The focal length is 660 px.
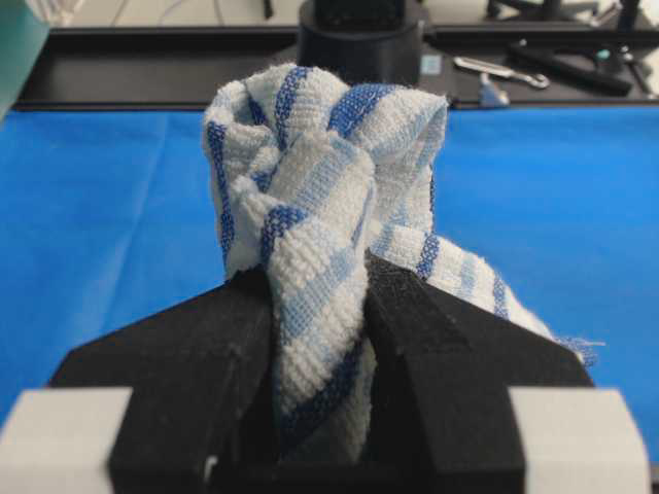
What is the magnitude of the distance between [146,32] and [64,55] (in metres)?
0.108

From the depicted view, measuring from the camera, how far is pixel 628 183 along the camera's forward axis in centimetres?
58.4

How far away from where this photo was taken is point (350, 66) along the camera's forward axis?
62.5cm

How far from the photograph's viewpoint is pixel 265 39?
32.14 inches

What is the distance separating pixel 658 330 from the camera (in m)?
0.457

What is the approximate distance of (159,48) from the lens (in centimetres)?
83.4

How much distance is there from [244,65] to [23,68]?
0.251 meters

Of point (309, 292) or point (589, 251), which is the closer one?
point (309, 292)

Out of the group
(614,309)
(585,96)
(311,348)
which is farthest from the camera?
(585,96)

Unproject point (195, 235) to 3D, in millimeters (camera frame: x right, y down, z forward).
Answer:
(-103, -6, 552)

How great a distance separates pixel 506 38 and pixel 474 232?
0.361 meters

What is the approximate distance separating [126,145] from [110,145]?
16 mm

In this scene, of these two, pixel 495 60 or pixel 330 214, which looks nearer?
pixel 330 214

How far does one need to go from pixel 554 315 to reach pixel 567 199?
142 millimetres

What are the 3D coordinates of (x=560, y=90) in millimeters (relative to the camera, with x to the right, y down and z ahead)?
(267, -168, 719)

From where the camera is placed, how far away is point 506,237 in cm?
53.6

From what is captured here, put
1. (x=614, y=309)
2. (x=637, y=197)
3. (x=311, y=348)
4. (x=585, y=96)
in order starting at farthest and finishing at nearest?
(x=585, y=96)
(x=637, y=197)
(x=614, y=309)
(x=311, y=348)

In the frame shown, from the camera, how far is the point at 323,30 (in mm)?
628

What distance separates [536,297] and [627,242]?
0.106m

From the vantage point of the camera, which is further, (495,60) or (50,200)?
(495,60)

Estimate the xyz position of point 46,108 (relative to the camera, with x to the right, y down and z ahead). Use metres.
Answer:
(-0.296, -0.147, 0.714)

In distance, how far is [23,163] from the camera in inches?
25.23

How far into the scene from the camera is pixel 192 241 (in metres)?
0.546
